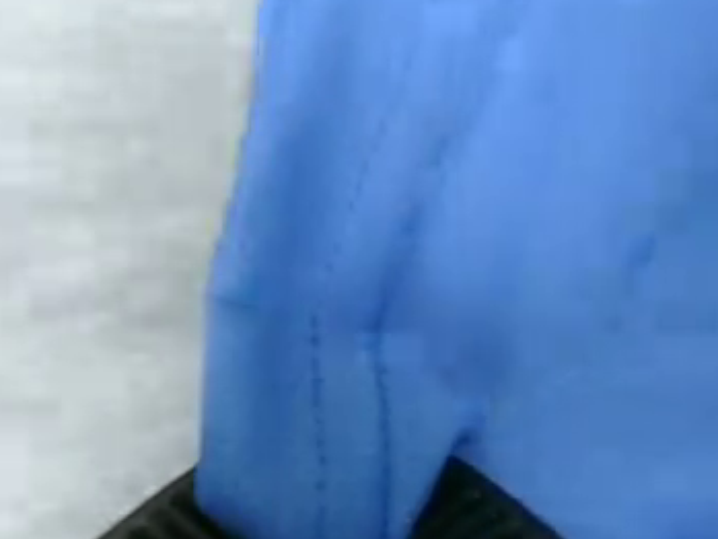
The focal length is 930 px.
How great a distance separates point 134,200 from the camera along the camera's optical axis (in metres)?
0.117

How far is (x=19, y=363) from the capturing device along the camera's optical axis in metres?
0.132

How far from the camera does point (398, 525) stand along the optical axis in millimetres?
109

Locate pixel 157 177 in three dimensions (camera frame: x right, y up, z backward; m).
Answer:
(-0.025, 0.011, -0.115)

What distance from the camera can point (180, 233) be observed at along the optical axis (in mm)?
119

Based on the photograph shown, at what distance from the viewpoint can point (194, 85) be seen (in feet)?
0.357

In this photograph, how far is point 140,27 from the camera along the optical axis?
0.347 feet

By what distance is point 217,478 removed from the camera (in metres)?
0.111

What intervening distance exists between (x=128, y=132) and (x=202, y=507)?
0.045 metres

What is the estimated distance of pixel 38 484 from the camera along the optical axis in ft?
0.476

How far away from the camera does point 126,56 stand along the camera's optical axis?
10.8cm

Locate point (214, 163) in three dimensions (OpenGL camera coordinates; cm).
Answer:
(-1.7, 1.3, -11.3)

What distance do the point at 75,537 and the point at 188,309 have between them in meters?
0.050

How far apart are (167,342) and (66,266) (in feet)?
0.056

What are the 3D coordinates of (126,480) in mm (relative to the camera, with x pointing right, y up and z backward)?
(-36, -32, -144)
